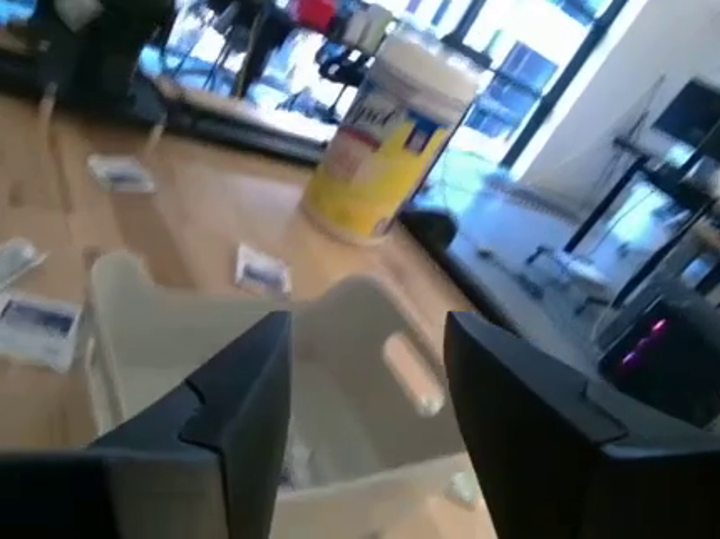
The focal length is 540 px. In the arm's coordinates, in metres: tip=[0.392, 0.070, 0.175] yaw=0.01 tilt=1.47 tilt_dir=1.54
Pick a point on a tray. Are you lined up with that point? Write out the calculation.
Tray: at (332, 354)
Where the gripper would land, going straight down: below the image
Gap right in the image ~ 0.066 m
Gap up in the image ~ 0.217 m
Image right, in the arm's axes = (cos(yaw), sin(yaw)) = (cos(0.01), sin(0.01)) = (1.000, 0.010)
Image up, in the arm's axes = (-sin(yaw), cos(yaw)) = (-0.010, 1.000)
Move = gap right * image right + gap up * image up = 0.066 * (1.000, 0.010) + 0.217 * (-0.010, 1.000) = (0.064, 0.218) m
New position = tip + move = (0.392, 0.070) + (0.064, 0.218) = (0.456, 0.288) m
Length of the move = sqrt(0.064**2 + 0.218**2) = 0.227 m
Lined up (within 0.02 m)? 0.227 >= 0.02, so no
